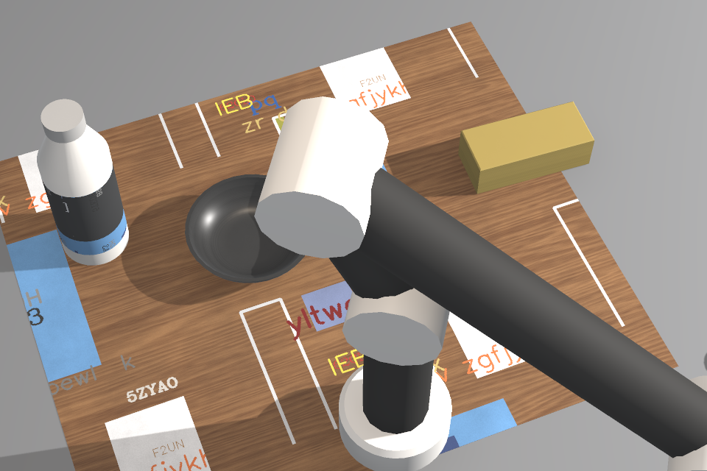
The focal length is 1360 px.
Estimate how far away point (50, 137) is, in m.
0.964
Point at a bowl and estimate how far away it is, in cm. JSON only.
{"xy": [235, 233], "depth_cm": 108.9}
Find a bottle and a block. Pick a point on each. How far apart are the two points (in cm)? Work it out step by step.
Bottle: pixel (81, 185), depth ≈ 99.0 cm
Block: pixel (525, 147), depth ≈ 110.2 cm
Gap across the image ≈ 34.0 cm
Depth gap = 110.2 - 99.0 = 11.2 cm
Straight-line distance = √(gap across the image² + depth gap²) = √(34.0² + 11.2²) = 35.8 cm
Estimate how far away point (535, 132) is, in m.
1.111
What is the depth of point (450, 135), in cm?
115.1
